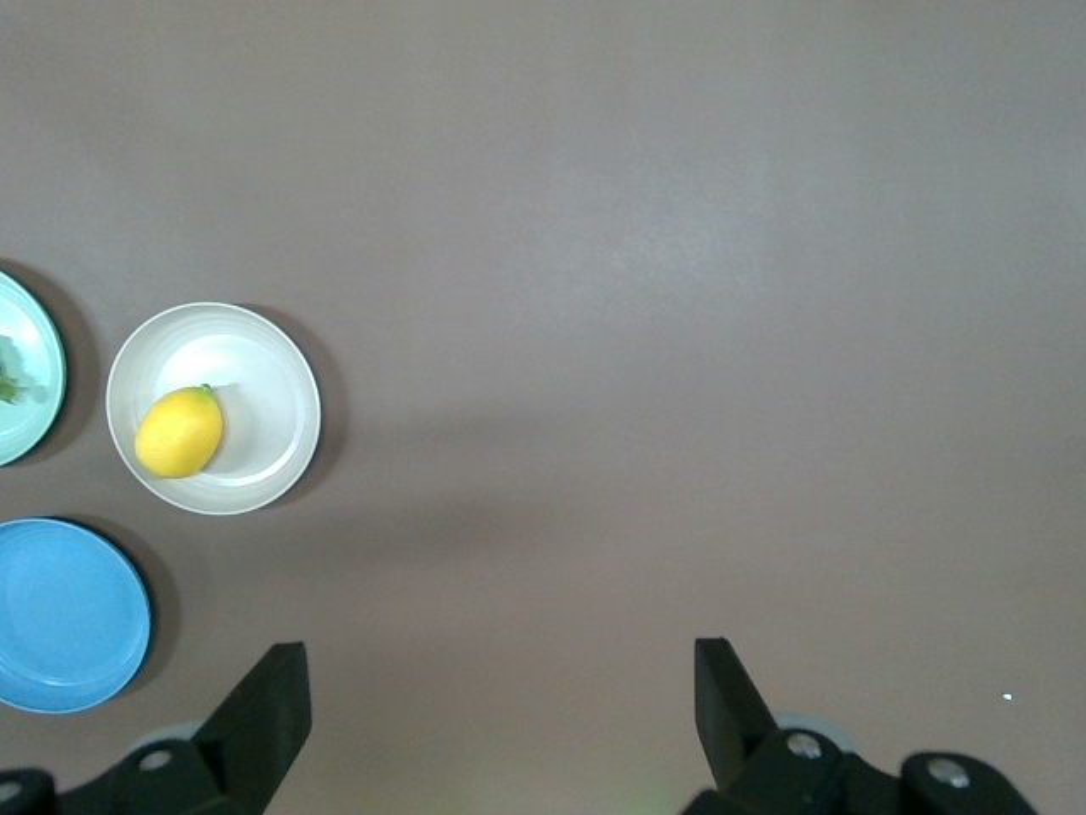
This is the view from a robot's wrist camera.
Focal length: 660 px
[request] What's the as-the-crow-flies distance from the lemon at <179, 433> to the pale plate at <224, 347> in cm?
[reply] 9.9 cm
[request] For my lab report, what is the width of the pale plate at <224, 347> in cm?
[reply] 19.9 cm
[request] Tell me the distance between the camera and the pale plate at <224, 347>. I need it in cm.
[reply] 61.3 cm
